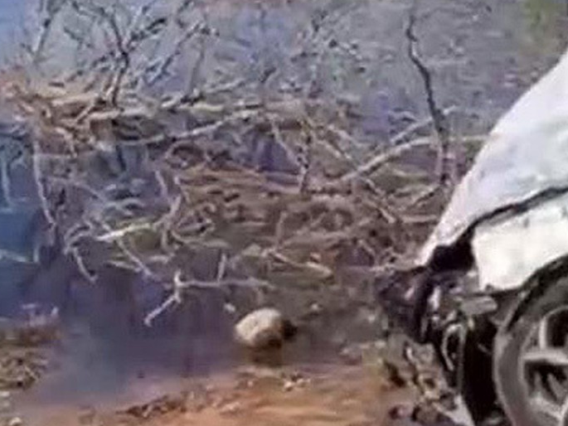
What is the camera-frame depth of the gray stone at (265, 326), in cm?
1205.5
